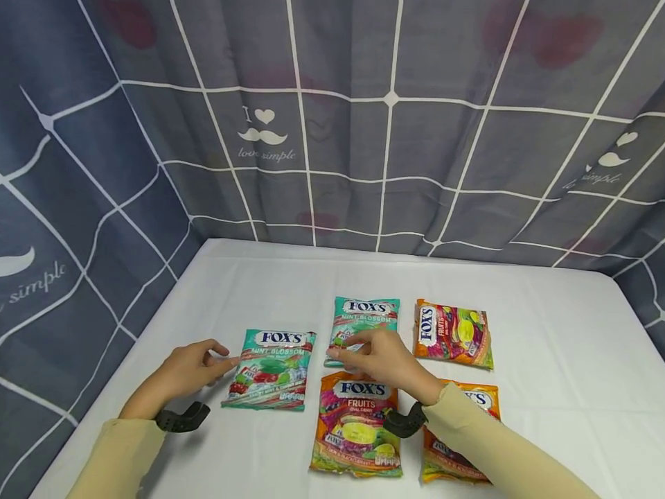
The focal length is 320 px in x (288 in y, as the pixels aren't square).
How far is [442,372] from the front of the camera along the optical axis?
576 mm

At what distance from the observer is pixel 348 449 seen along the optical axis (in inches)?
18.39

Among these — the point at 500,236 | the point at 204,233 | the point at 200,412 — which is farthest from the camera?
the point at 204,233

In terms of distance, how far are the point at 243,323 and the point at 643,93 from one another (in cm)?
76.0

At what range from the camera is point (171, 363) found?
1.558 ft

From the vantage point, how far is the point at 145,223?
63.9 cm

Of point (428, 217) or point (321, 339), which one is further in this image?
point (428, 217)

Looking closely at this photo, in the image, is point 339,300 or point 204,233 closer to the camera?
point 339,300

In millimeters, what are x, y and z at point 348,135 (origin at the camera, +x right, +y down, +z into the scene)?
(28, -219, 550)

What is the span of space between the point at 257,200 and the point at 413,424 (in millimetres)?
560

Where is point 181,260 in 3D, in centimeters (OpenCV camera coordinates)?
(-34.1, 2.7, 75.4)

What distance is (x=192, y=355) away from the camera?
1.615ft

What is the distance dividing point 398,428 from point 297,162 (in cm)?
51.7

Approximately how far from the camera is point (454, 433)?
14.77 inches

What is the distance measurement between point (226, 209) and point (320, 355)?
424 mm

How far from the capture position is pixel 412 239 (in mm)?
747

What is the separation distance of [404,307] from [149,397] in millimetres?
458

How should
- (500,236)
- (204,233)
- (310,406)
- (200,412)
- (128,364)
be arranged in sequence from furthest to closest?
(204,233) > (500,236) > (128,364) > (310,406) > (200,412)

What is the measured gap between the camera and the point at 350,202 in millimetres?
681

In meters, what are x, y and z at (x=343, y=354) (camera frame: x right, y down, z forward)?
(0.017, 0.173, 0.477)

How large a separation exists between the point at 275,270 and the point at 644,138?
2.425 feet

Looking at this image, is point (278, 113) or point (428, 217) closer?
point (278, 113)

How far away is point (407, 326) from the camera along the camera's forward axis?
637 millimetres
